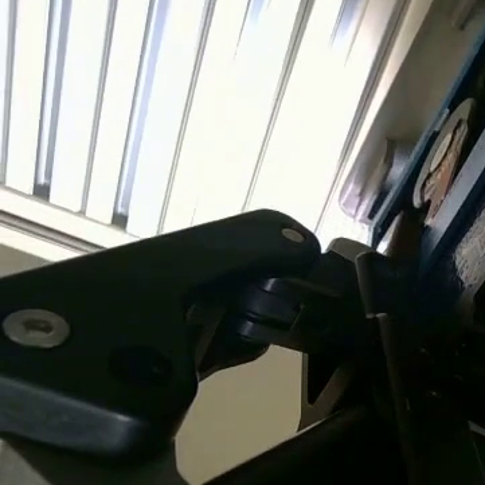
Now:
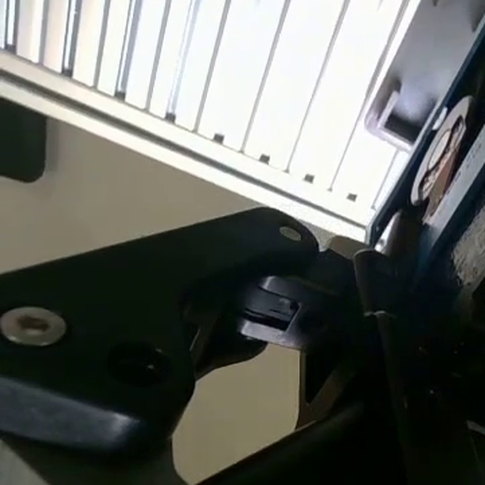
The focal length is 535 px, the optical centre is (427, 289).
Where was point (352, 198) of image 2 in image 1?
hidden
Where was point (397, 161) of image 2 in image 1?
hidden
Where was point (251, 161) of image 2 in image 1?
hidden
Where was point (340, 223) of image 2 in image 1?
hidden
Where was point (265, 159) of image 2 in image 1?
hidden
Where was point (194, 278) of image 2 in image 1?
on the gripper
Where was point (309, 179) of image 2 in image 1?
hidden
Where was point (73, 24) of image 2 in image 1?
out of view
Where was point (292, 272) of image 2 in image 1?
on the gripper
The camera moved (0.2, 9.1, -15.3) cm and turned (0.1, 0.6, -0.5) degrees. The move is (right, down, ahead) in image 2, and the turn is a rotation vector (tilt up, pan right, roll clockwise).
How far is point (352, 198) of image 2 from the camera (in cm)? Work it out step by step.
Match in image 1: hidden, so can't triangulate
Depth by eye ≈ 48.7 cm
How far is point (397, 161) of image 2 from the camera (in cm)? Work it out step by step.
Match in image 1: hidden, so can't triangulate
Depth by eye ≈ 46.8 cm
